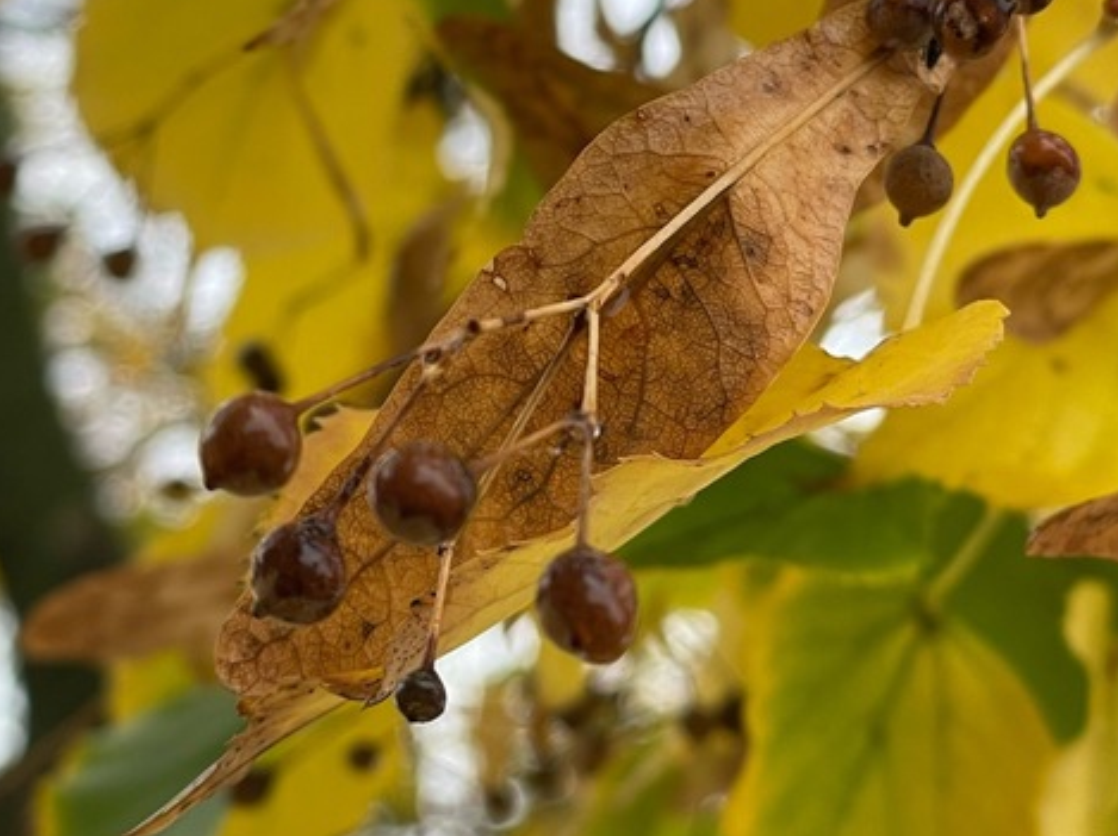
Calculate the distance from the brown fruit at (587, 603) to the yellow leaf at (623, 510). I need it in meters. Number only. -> 0.023
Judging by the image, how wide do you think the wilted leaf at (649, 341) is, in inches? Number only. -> 0.8
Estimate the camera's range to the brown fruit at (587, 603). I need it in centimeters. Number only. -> 18.6
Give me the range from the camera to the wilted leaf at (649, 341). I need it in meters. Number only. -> 0.214
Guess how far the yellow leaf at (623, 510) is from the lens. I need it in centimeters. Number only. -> 20.9
